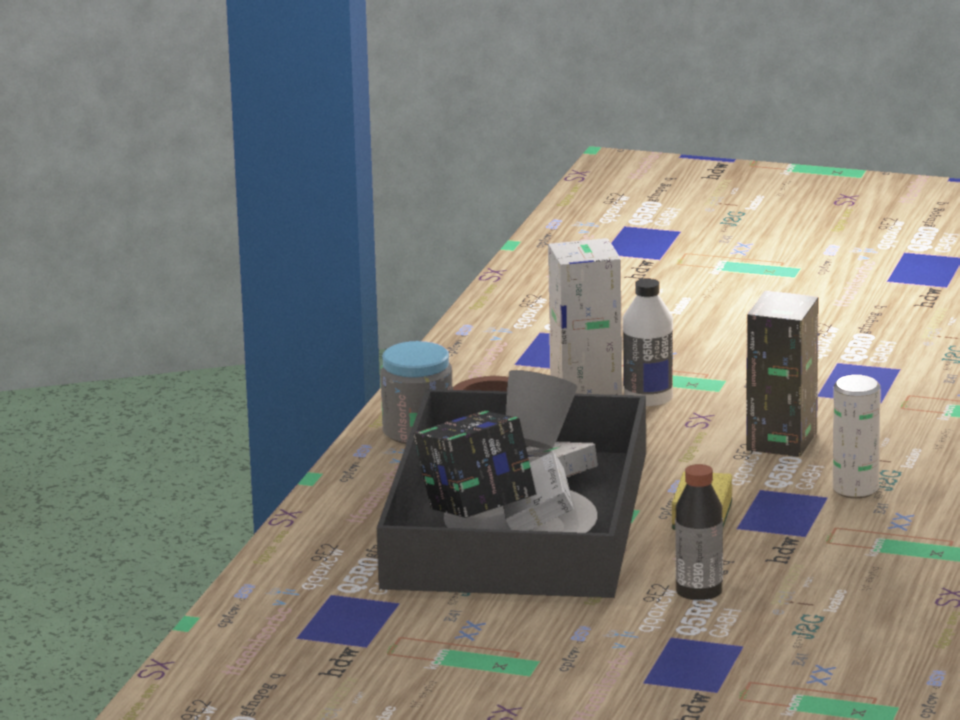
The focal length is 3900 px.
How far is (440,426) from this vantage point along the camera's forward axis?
437.3 cm

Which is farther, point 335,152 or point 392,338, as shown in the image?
point 392,338

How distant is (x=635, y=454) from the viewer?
14.590 feet

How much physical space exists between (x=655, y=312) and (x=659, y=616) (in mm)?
586

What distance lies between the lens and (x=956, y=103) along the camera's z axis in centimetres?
728.9

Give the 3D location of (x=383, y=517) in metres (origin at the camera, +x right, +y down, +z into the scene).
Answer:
(-0.106, 0.172, 4.273)

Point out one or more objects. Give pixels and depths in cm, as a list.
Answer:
- can [856, 436]: 442.9 cm

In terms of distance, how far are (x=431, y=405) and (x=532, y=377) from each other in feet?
0.579

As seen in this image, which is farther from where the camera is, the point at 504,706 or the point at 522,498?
the point at 522,498

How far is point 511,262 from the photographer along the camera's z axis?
5165 millimetres

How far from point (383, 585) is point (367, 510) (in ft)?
0.677

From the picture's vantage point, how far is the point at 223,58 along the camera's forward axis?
6931 millimetres

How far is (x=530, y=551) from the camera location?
4236 millimetres

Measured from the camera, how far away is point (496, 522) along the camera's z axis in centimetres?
441.3

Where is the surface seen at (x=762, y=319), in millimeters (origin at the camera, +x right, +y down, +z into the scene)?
(327, -47, 4520)

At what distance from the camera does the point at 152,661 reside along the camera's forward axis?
4.134 meters

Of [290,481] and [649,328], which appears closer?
[649,328]

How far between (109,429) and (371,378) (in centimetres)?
123.4
